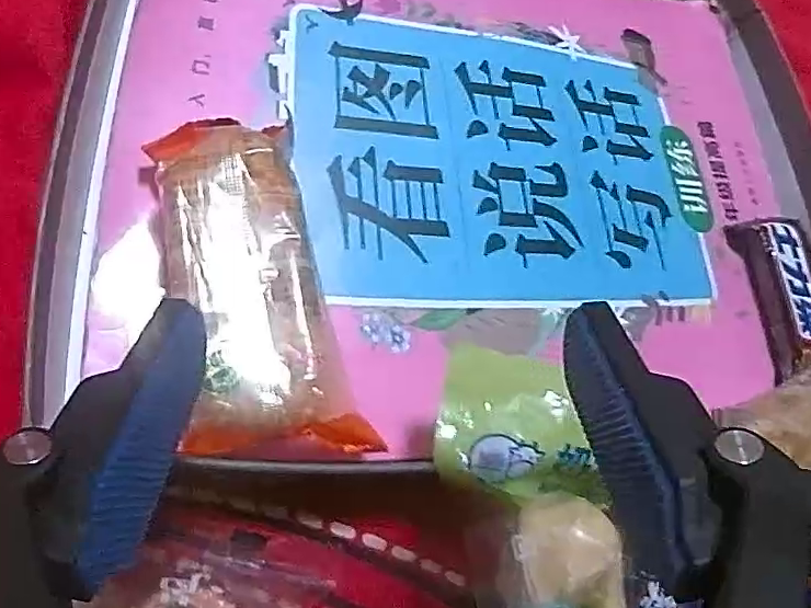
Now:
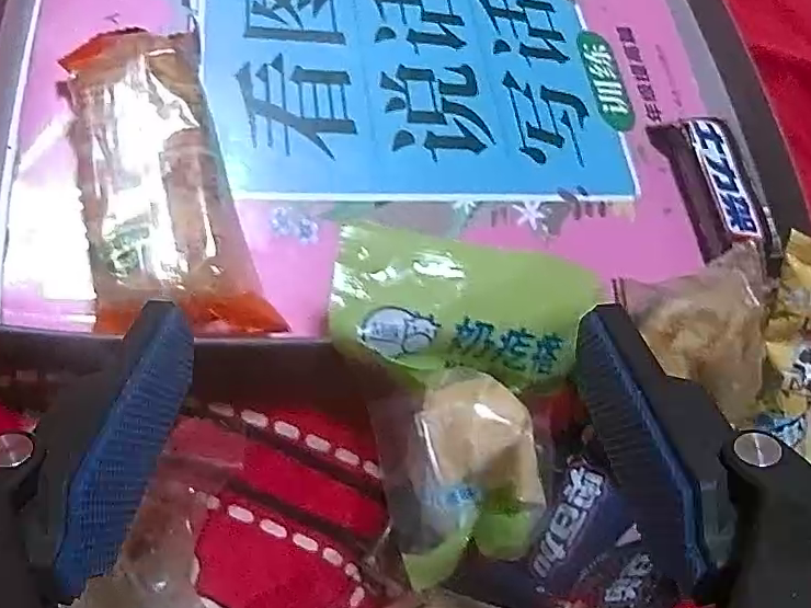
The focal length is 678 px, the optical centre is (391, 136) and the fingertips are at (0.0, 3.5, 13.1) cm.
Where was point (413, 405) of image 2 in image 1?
[509, 528]
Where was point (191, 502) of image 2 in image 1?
out of view
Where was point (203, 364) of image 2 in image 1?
[302, 486]
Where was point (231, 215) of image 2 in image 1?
[328, 328]
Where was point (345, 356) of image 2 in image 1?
[447, 482]
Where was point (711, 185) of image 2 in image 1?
[786, 291]
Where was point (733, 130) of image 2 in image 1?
[806, 232]
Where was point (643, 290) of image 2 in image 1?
[732, 413]
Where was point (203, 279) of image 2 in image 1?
[304, 402]
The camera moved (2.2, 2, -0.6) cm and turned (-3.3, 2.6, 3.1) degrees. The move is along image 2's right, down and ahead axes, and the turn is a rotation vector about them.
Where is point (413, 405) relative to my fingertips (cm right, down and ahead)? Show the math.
Match in image 1: (509, 528)
Lens distortion: too large to triangulate
Depth by eye ~ 15.6 cm
Right of the camera ~ 0.5 cm
Down from the camera ~ 6.6 cm
Offset = (right, down, depth) - fingertips = (0.5, 6.6, 15.6) - (0.0, 3.5, 13.1) = (0.5, 3.1, 2.5) cm
Is that point where the fingertips would close? no
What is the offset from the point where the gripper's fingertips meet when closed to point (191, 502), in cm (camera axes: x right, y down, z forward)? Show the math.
Match in image 1: out of view, so can't triangulate
Depth by eye ~ 14.4 cm
Right of the camera ~ -4.9 cm
Down from the camera ~ 9.0 cm
Offset = (right, down, depth) - fingertips = (-4.9, 9.0, 14.4) - (0.0, 3.5, 13.1) = (-4.9, 5.5, 1.3) cm
Is that point where the fingertips would close? no
